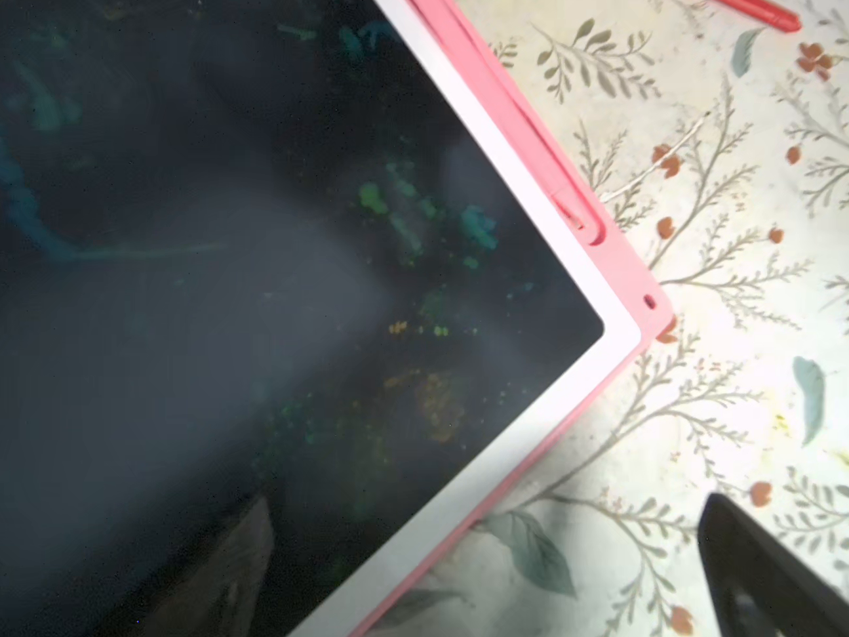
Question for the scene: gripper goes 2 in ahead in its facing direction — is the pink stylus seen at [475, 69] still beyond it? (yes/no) Yes
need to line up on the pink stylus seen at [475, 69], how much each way Left: 0.1 in, then up: 3.0 in
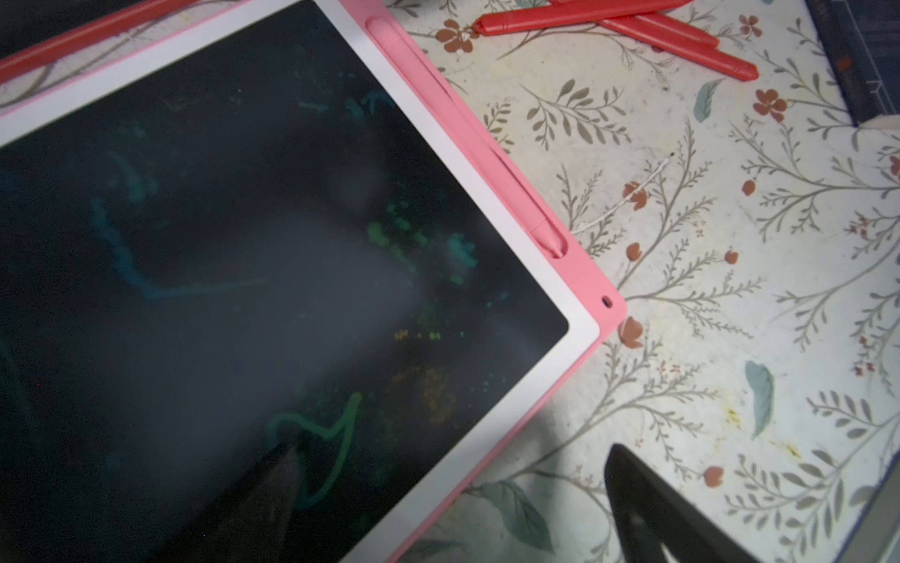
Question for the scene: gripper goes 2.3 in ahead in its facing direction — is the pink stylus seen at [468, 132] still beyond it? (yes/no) Yes
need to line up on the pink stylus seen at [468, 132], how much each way Right: 0.3 in, then up: 3.2 in
